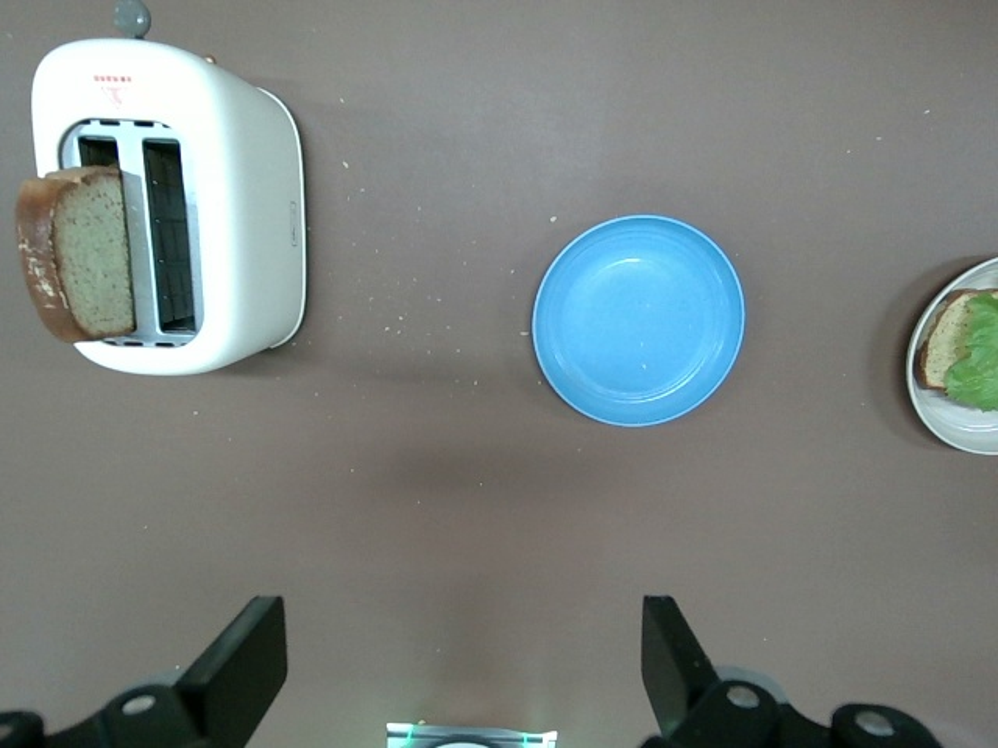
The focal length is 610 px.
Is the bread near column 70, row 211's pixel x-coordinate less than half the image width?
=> Yes
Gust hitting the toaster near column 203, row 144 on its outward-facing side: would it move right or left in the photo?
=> Right
